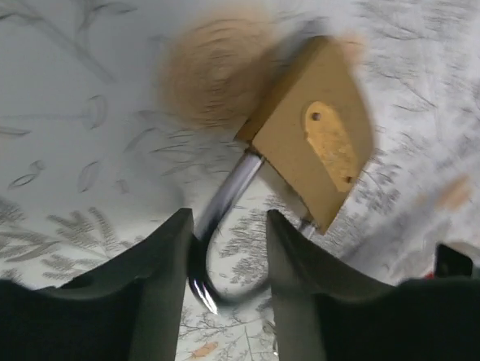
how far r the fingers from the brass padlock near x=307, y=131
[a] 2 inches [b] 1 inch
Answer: a
